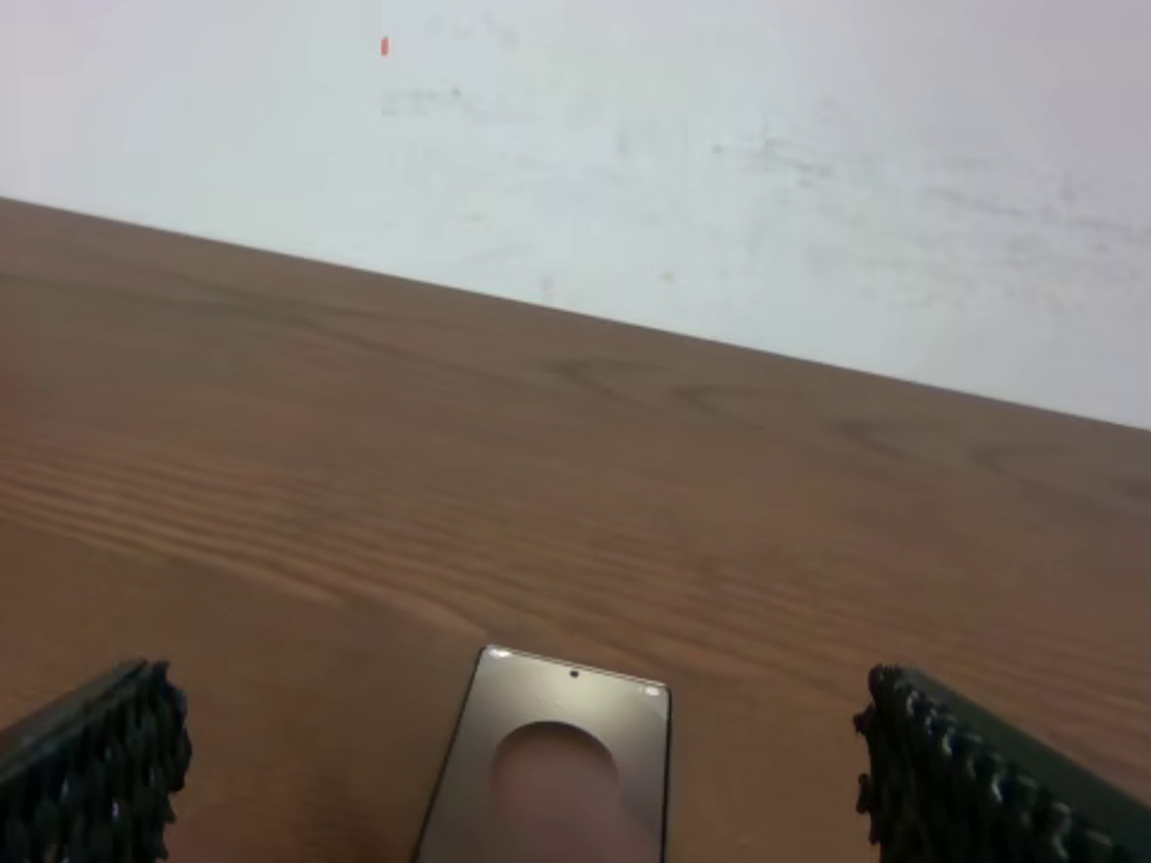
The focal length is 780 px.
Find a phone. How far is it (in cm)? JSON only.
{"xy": [552, 775], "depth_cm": 27.2}
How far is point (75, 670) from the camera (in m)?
0.276
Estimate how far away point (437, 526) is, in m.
0.375
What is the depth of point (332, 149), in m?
0.584
